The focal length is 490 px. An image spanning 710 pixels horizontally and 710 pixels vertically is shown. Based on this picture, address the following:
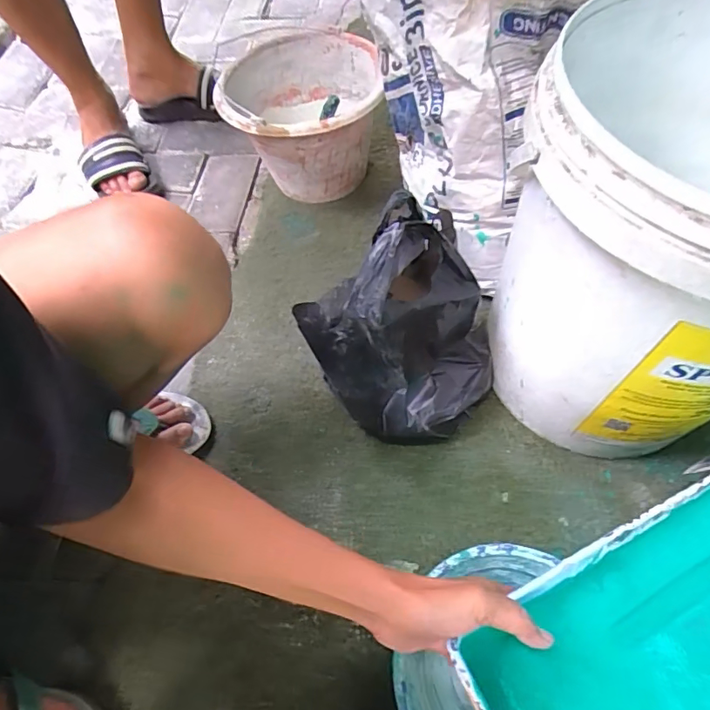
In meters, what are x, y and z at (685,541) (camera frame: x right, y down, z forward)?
(0.279, 0.158, 0.410)

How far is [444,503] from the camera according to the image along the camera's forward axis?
550 millimetres

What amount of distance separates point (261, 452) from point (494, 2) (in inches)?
20.35

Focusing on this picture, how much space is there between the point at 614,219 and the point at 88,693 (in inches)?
24.48

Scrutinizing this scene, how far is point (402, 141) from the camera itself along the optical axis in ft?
2.108

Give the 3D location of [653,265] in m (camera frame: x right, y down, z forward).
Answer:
(0.182, -0.055, 0.294)

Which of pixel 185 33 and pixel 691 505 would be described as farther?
pixel 185 33

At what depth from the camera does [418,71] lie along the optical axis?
1.633 feet

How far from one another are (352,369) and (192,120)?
29.58 inches

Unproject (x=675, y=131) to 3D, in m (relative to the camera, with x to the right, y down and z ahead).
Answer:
(0.329, -0.230, 0.492)

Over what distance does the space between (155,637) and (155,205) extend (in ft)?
1.430

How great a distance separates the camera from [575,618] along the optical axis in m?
0.387

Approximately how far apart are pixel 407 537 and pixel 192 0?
1.442m

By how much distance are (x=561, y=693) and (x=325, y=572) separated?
0.208 meters

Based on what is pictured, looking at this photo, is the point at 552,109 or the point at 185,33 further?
the point at 185,33

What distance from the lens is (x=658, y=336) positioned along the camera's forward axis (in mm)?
351

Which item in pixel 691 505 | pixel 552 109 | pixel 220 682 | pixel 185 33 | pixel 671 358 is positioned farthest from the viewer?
pixel 185 33

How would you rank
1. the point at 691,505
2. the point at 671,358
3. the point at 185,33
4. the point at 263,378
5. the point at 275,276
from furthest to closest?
the point at 185,33
the point at 275,276
the point at 263,378
the point at 691,505
the point at 671,358

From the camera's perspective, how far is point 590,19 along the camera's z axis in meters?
0.386

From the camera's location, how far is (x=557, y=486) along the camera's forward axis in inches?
21.84

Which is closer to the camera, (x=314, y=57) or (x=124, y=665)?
(x=124, y=665)

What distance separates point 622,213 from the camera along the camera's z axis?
0.293 meters

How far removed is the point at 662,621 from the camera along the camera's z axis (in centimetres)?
38.3
